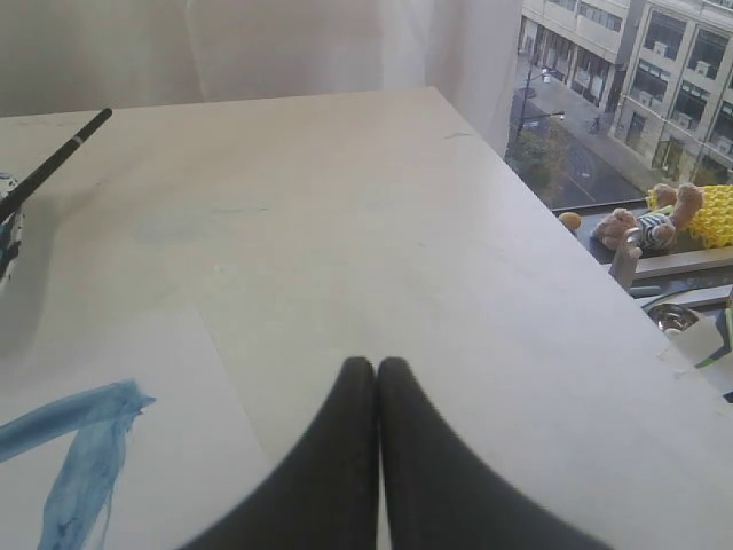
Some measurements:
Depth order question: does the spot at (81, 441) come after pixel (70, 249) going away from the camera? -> no
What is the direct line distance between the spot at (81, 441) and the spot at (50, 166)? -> About 30.3cm, straight-line.
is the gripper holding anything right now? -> no, it doesn't look like it
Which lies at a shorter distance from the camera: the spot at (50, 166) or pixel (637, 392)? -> It looks like pixel (637, 392) is nearer.
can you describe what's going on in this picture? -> a dark gripper reaches in over a mostly bare, pale tabletop, with a white sheet marked with blue at the lower left and a thin black stick-like thing at the left edge. on the right, past the table, there's a stuffed toy and something bright yellow by a window. outside you can see a street and pale buildings with lots of windows.
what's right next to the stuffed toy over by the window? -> a bumpy yellow thing
